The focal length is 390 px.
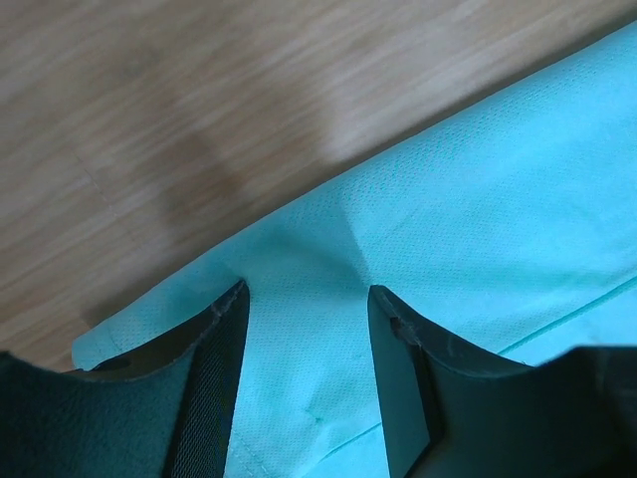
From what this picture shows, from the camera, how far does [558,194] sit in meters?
0.159

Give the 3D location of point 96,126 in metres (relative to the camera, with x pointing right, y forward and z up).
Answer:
(-0.068, 0.118, 0.035)

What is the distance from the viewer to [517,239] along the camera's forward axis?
0.534ft

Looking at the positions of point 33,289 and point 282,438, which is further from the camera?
point 282,438

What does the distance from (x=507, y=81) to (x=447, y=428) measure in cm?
12.1

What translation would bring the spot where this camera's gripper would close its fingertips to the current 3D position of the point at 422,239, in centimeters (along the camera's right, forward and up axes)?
(4.4, 0.4, 1.9)

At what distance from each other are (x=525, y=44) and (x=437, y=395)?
12.3 centimetres

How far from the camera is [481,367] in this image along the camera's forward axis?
6.9 centimetres

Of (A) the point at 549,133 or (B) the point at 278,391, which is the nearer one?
(A) the point at 549,133

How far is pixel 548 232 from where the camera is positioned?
0.540 ft

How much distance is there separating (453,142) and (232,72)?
7.9cm

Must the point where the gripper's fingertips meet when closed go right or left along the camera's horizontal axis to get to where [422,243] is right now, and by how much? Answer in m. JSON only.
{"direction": "right", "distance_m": 0.044}

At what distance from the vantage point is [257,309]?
6.07 inches

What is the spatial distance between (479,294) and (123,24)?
161mm

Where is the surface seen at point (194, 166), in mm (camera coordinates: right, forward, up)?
(-41, 129, 25)

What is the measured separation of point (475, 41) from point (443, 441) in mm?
122

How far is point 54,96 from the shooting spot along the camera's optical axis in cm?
11.2

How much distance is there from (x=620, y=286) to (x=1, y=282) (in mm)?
254

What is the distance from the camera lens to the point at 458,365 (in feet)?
0.235

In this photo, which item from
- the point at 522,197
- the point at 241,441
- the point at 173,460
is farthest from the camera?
the point at 241,441

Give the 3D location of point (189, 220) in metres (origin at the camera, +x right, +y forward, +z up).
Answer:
(-0.045, 0.136, 0.007)

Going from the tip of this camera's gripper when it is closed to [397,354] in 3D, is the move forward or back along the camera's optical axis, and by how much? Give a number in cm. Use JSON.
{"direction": "back", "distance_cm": 5.0}

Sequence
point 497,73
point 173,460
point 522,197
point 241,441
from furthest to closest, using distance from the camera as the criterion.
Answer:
1. point 241,441
2. point 522,197
3. point 497,73
4. point 173,460

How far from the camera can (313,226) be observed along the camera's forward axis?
5.69 inches

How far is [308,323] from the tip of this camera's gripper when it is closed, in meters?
0.019

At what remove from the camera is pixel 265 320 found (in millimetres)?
156

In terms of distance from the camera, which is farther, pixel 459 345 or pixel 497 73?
pixel 497 73
